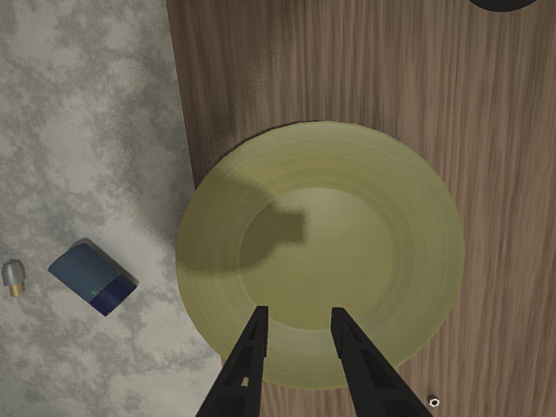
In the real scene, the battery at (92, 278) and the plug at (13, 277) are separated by 3.6 inches, point to point.
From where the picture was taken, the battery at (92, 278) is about 7.9 inches away.
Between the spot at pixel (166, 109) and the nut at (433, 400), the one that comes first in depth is the spot at pixel (166, 109).
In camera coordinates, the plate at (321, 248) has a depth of 8.5 inches.
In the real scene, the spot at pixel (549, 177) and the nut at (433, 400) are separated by 9.8 inches, point to point.
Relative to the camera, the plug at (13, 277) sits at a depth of 8.7 inches.
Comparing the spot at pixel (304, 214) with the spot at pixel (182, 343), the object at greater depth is the spot at pixel (182, 343).
